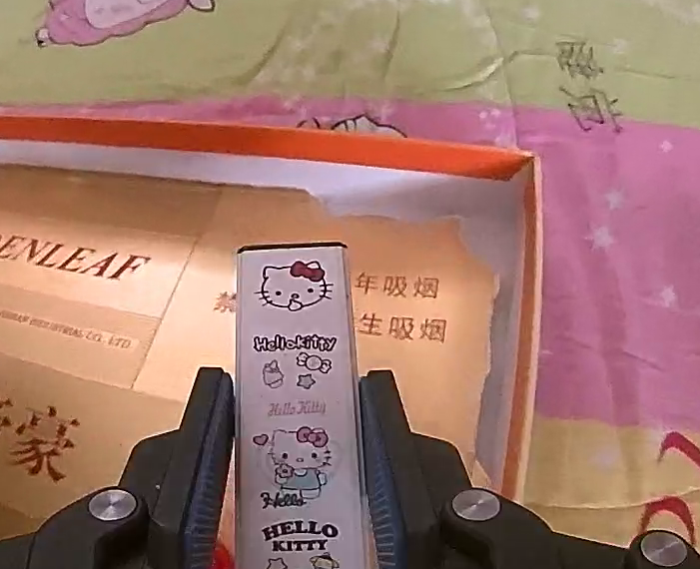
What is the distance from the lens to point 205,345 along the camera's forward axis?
0.189m

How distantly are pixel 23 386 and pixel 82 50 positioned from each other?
196 mm

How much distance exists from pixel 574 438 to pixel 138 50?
0.865ft

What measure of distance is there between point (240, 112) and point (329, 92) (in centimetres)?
3.9

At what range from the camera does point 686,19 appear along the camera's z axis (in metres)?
0.268

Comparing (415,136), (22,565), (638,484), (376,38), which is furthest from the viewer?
(376,38)

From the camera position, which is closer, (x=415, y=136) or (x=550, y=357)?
(x=550, y=357)

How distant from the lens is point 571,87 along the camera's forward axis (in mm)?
246

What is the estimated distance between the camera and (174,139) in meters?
0.208

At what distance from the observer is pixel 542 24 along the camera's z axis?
0.269 m

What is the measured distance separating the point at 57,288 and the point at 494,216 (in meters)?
0.155

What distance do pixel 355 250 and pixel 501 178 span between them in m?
0.053

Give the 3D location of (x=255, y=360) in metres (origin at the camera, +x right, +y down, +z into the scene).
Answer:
(-0.019, 0.016, 0.123)

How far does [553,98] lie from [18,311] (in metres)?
0.229

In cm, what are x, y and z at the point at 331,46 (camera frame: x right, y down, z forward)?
(-0.8, -10.8, 26.7)

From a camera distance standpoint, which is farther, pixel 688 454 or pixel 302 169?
pixel 302 169

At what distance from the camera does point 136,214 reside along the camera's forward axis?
221 mm

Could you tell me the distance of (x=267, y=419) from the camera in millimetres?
117

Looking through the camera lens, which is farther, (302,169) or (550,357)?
(302,169)

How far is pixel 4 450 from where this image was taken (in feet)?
0.570

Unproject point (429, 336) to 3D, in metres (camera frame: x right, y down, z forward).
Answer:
(0.024, 0.016, 0.187)

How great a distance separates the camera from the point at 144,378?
0.604ft

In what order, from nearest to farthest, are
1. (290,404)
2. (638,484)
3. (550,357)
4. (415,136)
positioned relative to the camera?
1. (290,404)
2. (638,484)
3. (550,357)
4. (415,136)
